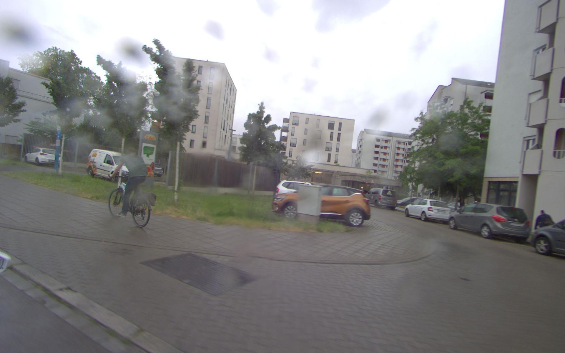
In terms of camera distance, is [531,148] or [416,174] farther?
[416,174]

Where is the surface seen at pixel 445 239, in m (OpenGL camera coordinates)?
(6.33, -2.06, -11.38)

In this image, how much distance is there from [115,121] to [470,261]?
13358 mm

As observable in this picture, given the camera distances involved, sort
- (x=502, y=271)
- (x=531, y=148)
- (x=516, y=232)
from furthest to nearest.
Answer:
(x=531, y=148) > (x=516, y=232) > (x=502, y=271)

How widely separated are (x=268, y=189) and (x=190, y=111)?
17.6 metres

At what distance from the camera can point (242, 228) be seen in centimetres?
783

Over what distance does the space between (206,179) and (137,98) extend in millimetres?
9364

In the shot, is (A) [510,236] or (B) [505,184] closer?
(A) [510,236]

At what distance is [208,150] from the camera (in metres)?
57.9

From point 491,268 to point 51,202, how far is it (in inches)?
468

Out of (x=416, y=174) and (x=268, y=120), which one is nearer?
(x=268, y=120)

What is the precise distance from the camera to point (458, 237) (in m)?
12.2

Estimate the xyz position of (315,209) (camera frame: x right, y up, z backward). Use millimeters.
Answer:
(1095, -807, -9894)

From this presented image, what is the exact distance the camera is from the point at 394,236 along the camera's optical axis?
410 inches

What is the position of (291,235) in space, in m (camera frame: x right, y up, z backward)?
(0.21, -1.29, -7.67)

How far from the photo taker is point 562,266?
8080 millimetres

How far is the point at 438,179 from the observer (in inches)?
967

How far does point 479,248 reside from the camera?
979 cm

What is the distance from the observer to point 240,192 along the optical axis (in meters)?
24.0

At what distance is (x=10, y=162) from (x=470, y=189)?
39.9m

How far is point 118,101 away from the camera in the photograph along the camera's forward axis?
489 inches

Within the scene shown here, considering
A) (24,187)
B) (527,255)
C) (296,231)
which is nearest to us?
(296,231)

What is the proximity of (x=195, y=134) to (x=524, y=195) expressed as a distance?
52707mm
